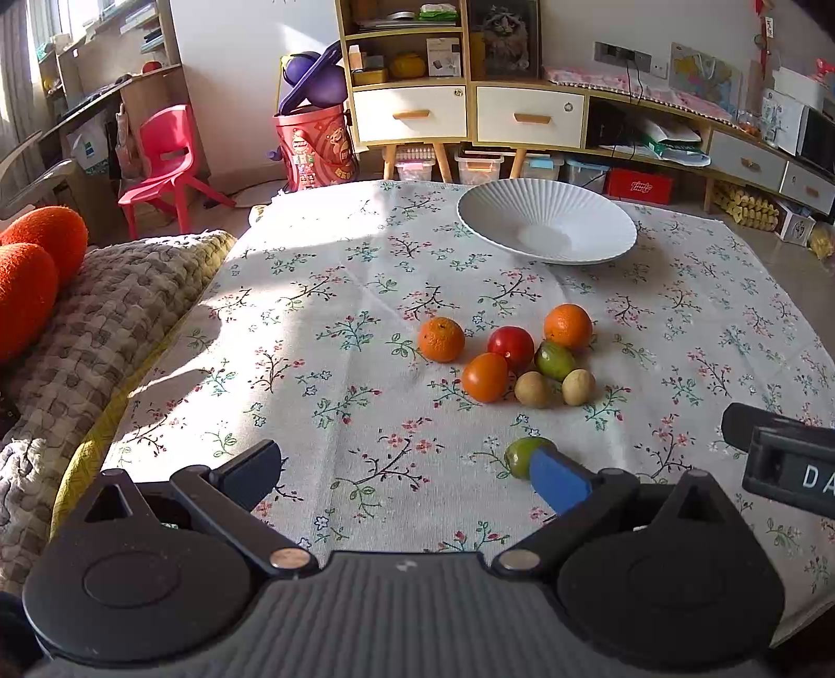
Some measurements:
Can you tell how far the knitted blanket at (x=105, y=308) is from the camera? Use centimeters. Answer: About 31.4cm.
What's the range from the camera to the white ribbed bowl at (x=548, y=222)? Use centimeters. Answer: About 44.4cm.
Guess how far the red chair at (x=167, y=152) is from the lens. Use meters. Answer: About 1.144m.
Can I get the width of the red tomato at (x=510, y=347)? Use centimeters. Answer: About 3.8cm.
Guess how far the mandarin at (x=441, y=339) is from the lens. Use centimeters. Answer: About 29.5cm.
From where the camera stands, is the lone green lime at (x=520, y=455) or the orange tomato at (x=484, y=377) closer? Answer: The lone green lime.
